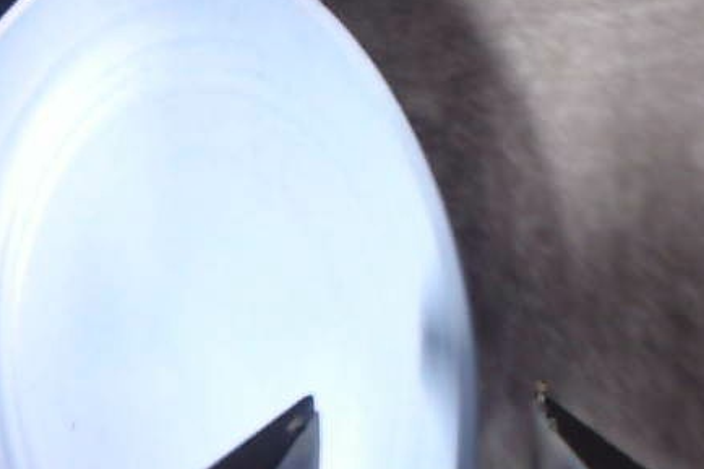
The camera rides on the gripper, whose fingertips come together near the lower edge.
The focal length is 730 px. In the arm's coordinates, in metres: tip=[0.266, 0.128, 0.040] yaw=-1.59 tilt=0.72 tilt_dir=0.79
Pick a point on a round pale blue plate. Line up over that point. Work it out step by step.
Round pale blue plate: pixel (135, 292)
Spot straight below the gripper: (468, 441)
Offset right in the picture ≈ -0.107 m
Offset up in the picture ≈ 0.031 m
Picture right, in the arm's axes = (cos(yaw), sin(yaw)) = (cos(-1.59), sin(-1.59)) = (-0.019, -1.000)
Picture up, in the arm's axes = (-sin(yaw), cos(yaw)) = (1.000, -0.019)
Move = offset right * picture right + offset up * picture up = -0.107 * (-0.019, -1.000) + 0.031 * (1.000, -0.019) = (0.033, 0.106) m
Goal = tip + move = (0.266, 0.128) + (0.033, 0.106) = (0.299, 0.234) m
Length of the move = sqrt(0.033^2 + 0.106^2) = 0.111 m
Already lined up (within 0.02 m)? 0.111 >= 0.02, so no
